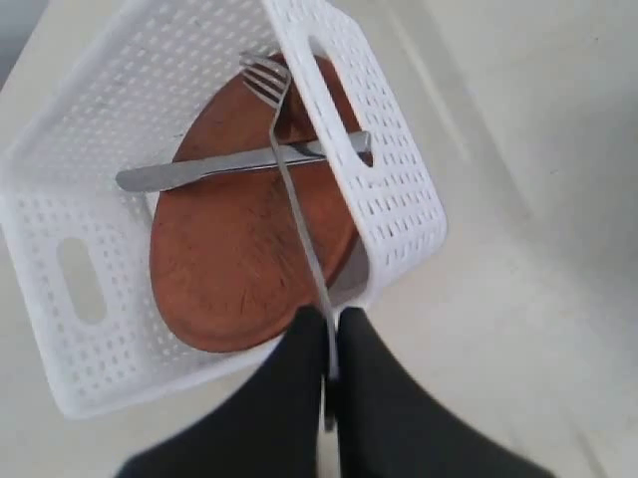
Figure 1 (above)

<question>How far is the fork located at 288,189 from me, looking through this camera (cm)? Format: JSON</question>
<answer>{"result_cm": 21.5}</answer>
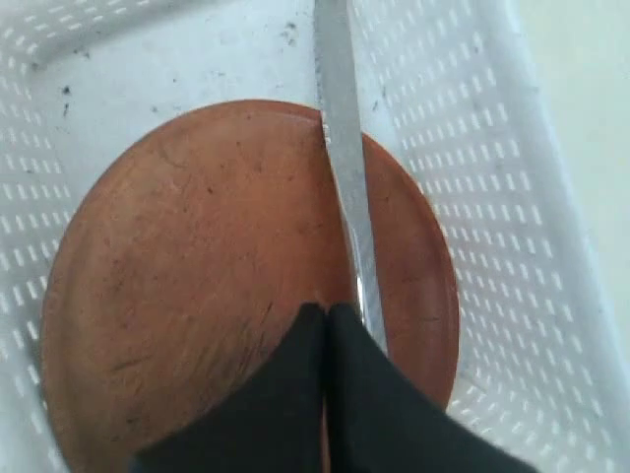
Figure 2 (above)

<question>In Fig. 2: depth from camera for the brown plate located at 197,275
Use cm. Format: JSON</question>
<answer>{"result_cm": 15.3}</answer>
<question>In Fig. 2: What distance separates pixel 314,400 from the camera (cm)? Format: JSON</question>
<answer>{"result_cm": 7.7}</answer>
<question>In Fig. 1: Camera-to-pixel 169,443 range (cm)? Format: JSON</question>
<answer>{"result_cm": 6.0}</answer>
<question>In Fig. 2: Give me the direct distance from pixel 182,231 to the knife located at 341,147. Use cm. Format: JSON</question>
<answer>{"result_cm": 6.2}</answer>
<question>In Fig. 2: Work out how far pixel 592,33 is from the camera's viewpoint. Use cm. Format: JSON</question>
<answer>{"result_cm": 21.9}</answer>
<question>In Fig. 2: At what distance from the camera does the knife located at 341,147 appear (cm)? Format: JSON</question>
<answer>{"result_cm": 17.3}</answer>
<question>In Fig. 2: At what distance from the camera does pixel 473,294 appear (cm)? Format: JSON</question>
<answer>{"result_cm": 18.9}</answer>
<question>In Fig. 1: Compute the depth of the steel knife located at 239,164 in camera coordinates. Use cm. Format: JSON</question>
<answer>{"result_cm": 23.2}</answer>
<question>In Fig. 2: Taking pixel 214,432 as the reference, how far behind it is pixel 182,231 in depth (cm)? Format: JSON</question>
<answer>{"result_cm": 8.9}</answer>
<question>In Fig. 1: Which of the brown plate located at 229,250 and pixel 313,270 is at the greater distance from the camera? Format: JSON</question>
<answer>{"result": "brown plate located at 229,250"}</answer>
